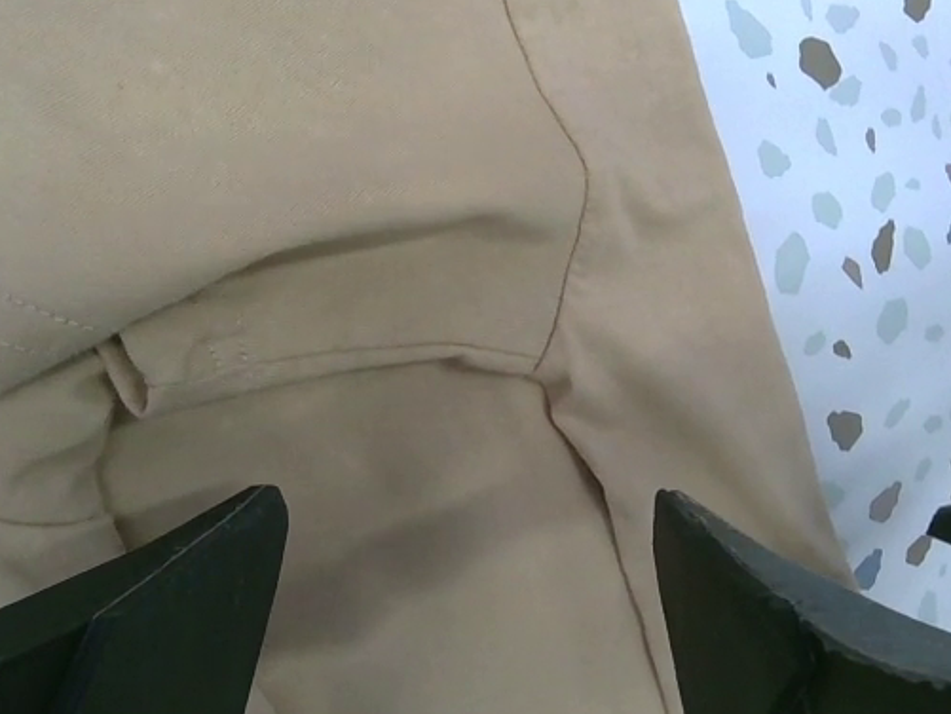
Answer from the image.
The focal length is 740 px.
In camera coordinates, the tan cloth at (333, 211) has a depth of 16.0 cm.
To be in line with the tan cloth, the fingertips should slide 2.9 cm to the left.
